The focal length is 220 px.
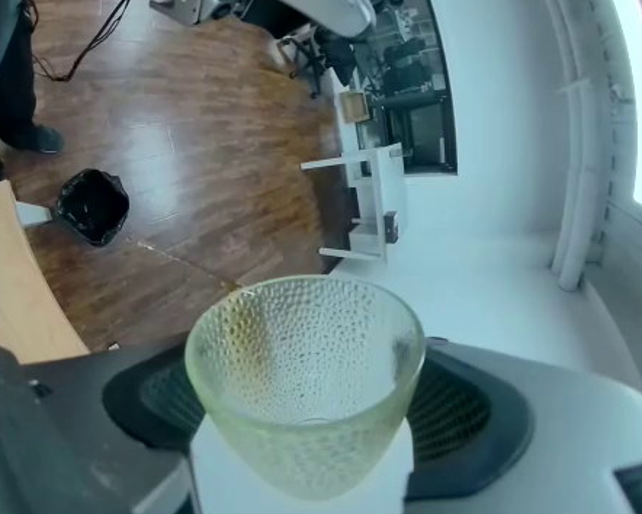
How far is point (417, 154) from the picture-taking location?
2085mm

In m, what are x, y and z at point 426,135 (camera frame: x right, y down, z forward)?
(1.118, -1.228, 1.972)

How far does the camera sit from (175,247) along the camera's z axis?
914 millimetres

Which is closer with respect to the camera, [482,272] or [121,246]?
[121,246]

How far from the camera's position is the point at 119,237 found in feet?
2.30

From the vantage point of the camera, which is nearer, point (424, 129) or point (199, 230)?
point (199, 230)

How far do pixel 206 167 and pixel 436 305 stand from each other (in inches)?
61.71

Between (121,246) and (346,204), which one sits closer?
(121,246)

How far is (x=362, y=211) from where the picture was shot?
90.82 inches

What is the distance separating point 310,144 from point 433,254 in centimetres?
142.6

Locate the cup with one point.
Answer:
(308, 360)

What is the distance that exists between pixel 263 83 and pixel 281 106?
0.21m

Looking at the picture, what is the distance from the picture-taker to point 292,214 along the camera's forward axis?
62.00 inches

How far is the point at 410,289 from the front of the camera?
1533 mm

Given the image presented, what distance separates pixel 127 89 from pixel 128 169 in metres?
0.37

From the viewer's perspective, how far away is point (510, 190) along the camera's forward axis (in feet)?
4.91

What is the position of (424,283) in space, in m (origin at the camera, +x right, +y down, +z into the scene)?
(0.758, 0.207, 1.554)

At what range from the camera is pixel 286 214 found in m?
1.53
